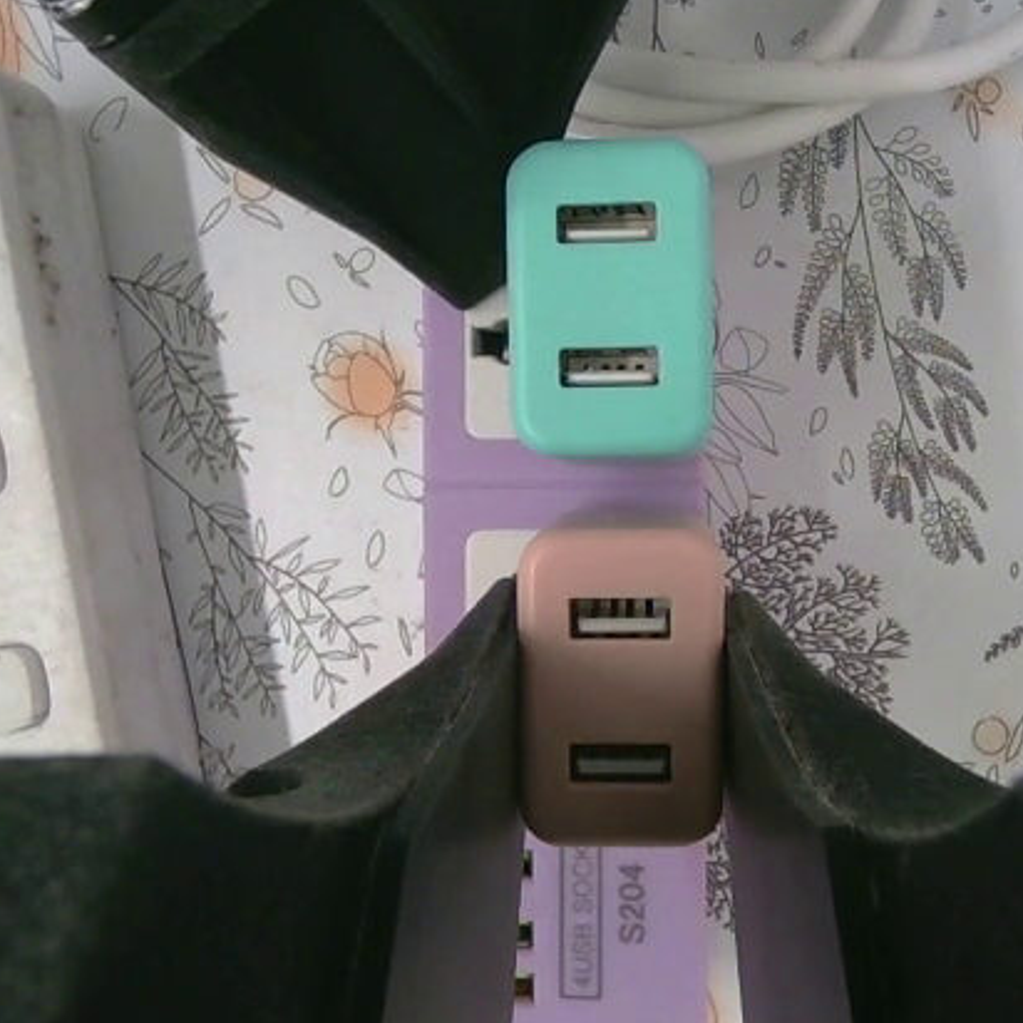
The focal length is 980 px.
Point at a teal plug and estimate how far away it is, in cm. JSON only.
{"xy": [612, 227], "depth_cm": 12.2}
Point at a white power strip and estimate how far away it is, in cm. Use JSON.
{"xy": [3, 594], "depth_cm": 17.4}
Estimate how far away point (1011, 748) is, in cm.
19.5
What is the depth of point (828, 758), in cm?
8.4
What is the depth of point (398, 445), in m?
0.200
